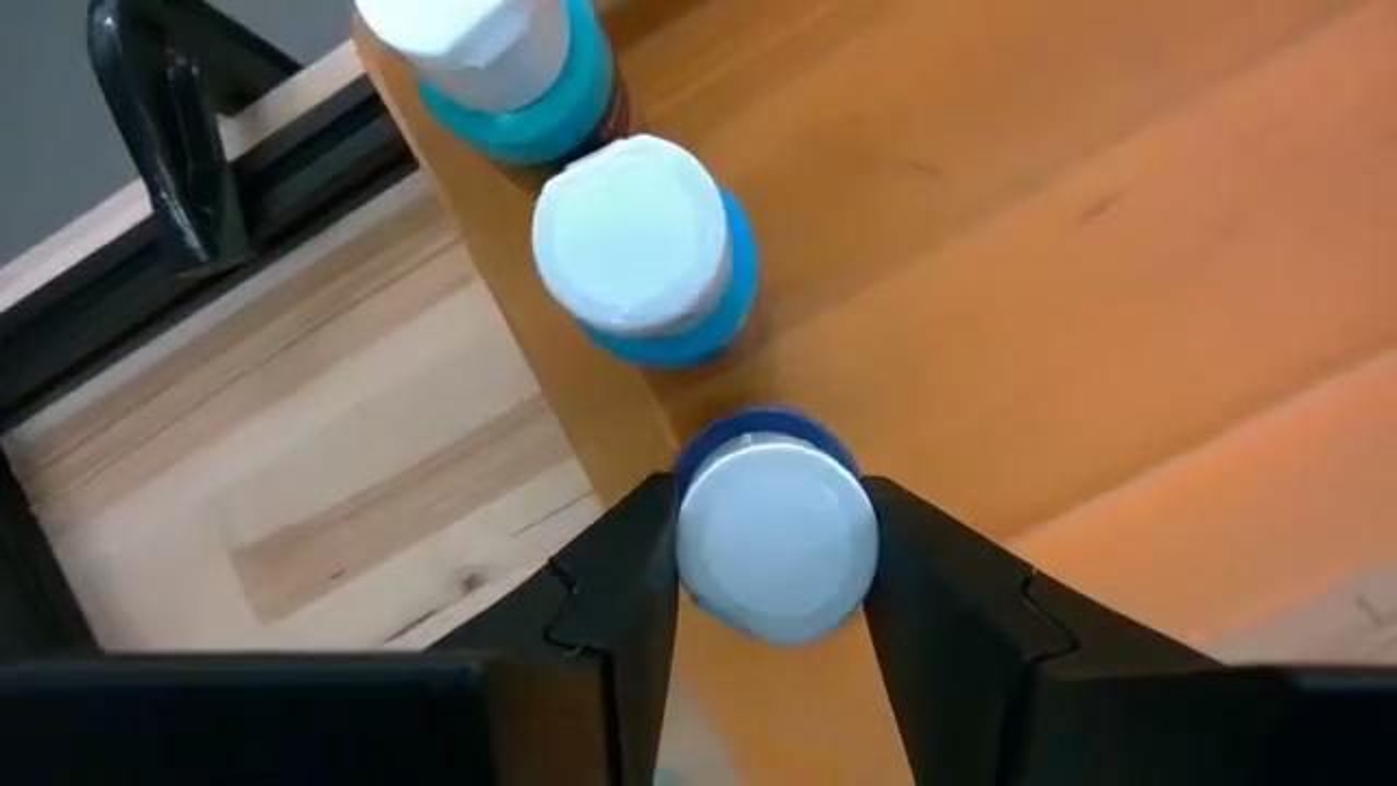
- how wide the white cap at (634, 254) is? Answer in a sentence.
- Side to side, the width of the white cap at (634, 254) is about 25 millimetres.
